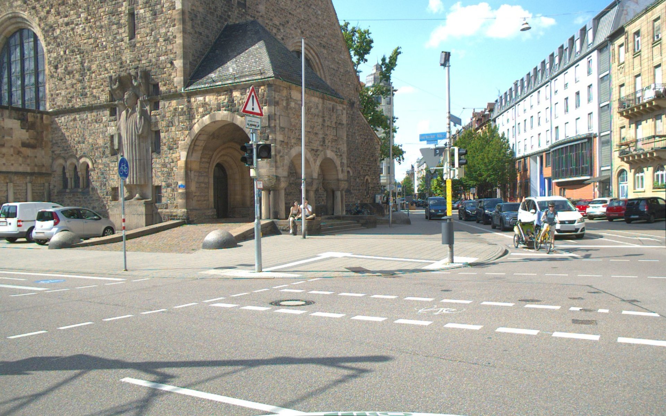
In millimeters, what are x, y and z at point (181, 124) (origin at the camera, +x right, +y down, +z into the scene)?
(-7845, -3800, 27926)

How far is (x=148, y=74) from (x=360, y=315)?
79.5 ft

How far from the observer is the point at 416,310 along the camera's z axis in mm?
8559

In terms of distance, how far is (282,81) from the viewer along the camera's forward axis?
25.5m

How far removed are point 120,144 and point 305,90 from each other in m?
12.0

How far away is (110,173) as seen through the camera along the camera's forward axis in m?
30.4

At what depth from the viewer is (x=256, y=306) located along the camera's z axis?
901cm

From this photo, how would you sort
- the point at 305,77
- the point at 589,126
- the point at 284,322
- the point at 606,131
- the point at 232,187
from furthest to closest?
1. the point at 589,126
2. the point at 606,131
3. the point at 232,187
4. the point at 305,77
5. the point at 284,322

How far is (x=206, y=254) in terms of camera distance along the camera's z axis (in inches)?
715

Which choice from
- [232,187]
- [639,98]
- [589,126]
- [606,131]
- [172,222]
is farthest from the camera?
[589,126]

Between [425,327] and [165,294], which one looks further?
[165,294]

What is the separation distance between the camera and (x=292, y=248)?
19.3m

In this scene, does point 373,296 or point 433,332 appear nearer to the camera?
point 433,332

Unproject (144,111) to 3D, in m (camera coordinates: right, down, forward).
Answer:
(-9.96, -4.56, 28.74)

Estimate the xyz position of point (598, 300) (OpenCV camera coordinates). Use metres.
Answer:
(4.18, 1.47, 8.99)

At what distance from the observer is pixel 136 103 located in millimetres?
29222

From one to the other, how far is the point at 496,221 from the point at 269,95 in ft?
47.9

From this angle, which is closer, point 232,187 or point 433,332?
point 433,332

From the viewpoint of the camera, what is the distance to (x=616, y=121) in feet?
170

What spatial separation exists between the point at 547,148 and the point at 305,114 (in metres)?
57.3

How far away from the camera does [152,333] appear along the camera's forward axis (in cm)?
706

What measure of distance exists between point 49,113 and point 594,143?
1946 inches

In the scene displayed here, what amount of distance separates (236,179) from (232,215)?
78.4 inches
